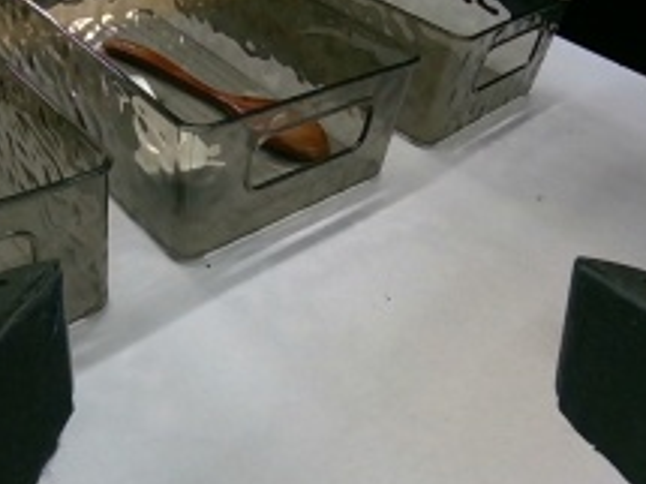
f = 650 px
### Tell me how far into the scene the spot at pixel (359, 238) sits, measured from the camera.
0.351 m.

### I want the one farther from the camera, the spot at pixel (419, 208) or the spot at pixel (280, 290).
The spot at pixel (419, 208).

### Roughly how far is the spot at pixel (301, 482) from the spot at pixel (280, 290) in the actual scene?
0.098 m.

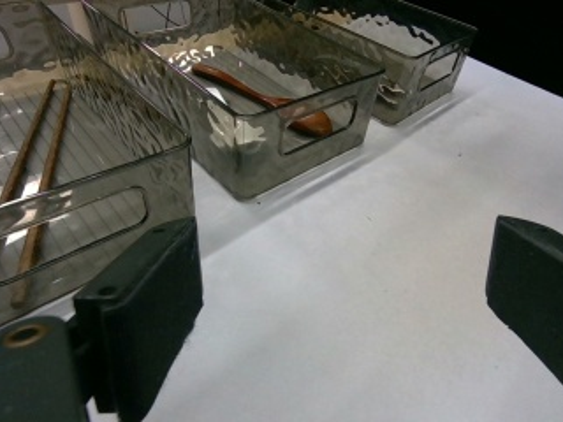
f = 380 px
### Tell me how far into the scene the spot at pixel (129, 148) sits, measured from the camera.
0.328 m.

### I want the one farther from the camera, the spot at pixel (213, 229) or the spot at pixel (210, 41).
The spot at pixel (210, 41).

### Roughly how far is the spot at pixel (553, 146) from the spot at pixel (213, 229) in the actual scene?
0.382 m.

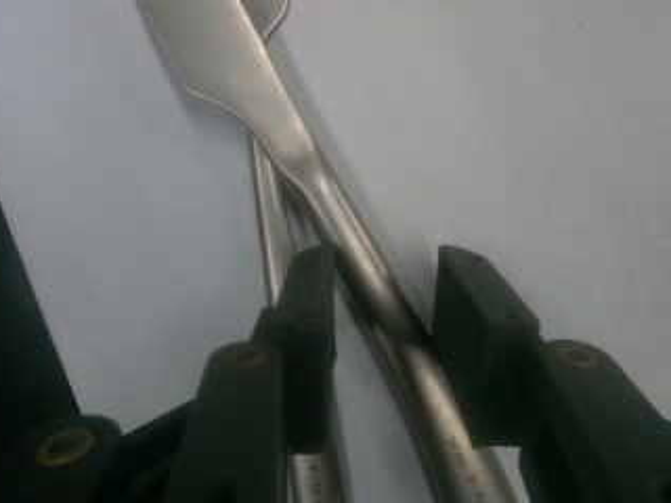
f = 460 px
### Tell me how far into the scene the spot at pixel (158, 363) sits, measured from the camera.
0.119 m.

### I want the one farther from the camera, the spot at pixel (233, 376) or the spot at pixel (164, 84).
The spot at pixel (164, 84).

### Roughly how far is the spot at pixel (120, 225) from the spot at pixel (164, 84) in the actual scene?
0.038 m.

